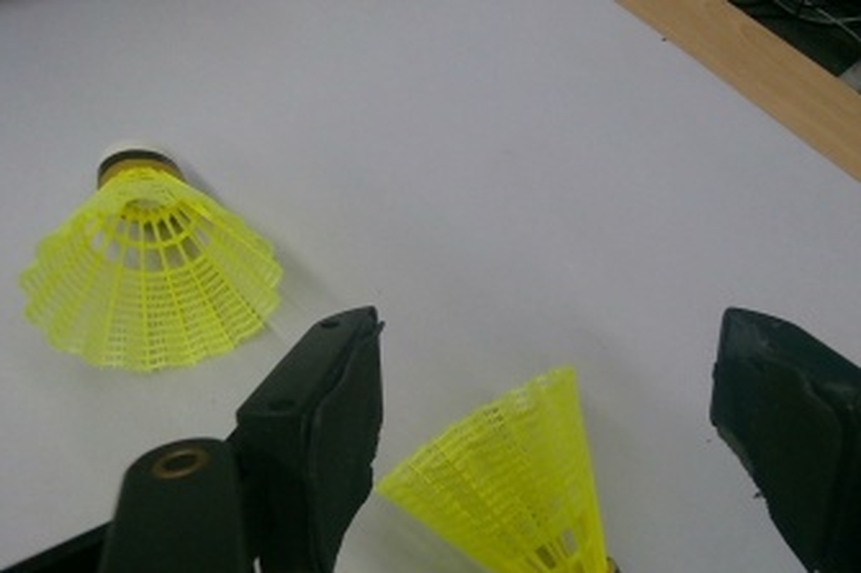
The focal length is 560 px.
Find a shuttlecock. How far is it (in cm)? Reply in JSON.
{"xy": [150, 278], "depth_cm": 19.0}
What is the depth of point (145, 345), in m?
0.180
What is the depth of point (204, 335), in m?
0.189
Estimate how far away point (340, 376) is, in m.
0.078
